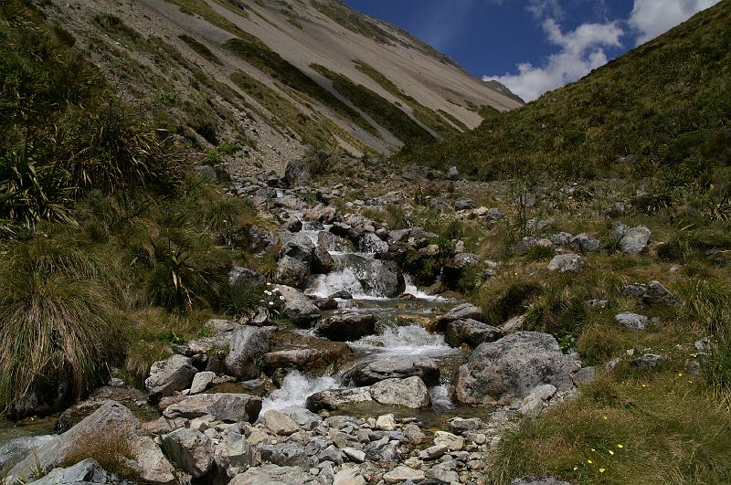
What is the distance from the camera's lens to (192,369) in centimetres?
666

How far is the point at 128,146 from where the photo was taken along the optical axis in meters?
10.6

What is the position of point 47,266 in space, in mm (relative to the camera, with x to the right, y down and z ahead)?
(-4708, 352, 7016)

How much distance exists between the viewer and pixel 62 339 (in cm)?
598

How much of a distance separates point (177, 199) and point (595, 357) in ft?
31.3

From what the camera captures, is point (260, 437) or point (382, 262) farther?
point (382, 262)

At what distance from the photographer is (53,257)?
23.5ft

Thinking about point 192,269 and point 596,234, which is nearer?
point 192,269

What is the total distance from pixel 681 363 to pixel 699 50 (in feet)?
89.7

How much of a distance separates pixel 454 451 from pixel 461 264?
7.97m

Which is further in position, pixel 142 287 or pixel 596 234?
pixel 596 234

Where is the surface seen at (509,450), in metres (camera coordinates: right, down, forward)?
(1.25, 1.80, 4.09)

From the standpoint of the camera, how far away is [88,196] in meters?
9.55

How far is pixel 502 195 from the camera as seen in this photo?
61.8 feet

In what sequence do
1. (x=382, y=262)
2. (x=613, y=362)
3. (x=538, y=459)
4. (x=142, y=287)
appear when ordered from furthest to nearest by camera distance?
(x=382, y=262) > (x=142, y=287) > (x=613, y=362) > (x=538, y=459)

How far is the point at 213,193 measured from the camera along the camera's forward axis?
13.3 meters

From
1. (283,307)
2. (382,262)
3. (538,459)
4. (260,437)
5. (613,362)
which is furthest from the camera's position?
(382,262)

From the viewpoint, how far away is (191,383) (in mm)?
6613

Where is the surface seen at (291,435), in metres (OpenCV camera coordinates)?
(-0.80, 2.09, 5.14)

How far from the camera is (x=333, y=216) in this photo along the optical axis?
656 inches

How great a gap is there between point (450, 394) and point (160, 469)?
13.1 feet

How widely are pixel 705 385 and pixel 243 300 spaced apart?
726 centimetres

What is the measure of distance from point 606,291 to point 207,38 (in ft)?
207
